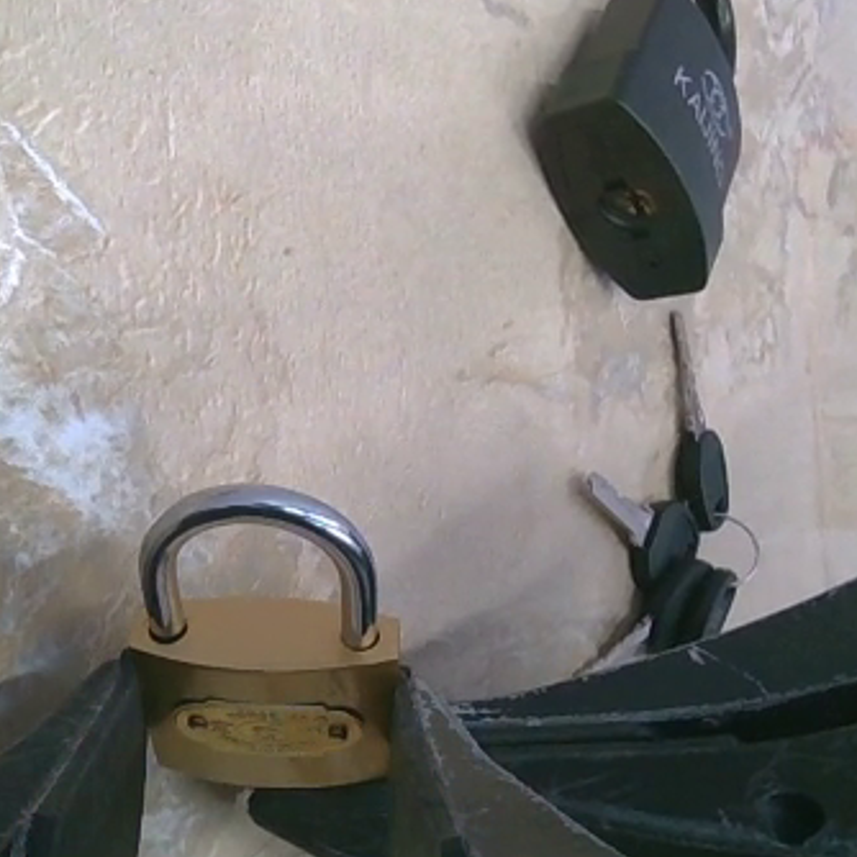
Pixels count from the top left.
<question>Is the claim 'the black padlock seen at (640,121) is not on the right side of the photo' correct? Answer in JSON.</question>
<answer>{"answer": "no"}</answer>
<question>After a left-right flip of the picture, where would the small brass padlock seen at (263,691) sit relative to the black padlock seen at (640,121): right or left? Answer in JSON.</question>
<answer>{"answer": "right"}</answer>
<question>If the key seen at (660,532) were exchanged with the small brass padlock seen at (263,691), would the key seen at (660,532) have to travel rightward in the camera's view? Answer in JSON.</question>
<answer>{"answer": "no"}</answer>
